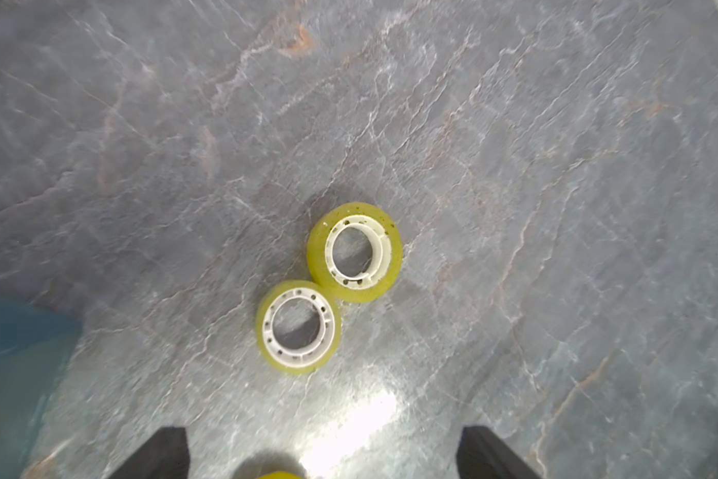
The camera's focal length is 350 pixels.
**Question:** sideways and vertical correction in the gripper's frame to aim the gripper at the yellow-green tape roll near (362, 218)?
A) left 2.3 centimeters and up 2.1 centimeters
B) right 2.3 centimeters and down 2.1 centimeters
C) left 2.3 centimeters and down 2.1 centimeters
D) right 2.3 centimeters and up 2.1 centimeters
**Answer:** D) right 2.3 centimeters and up 2.1 centimeters

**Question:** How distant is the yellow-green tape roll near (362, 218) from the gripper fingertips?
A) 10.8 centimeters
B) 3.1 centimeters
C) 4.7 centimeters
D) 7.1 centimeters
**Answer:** A) 10.8 centimeters

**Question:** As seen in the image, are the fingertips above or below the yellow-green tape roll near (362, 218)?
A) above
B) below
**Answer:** B) below

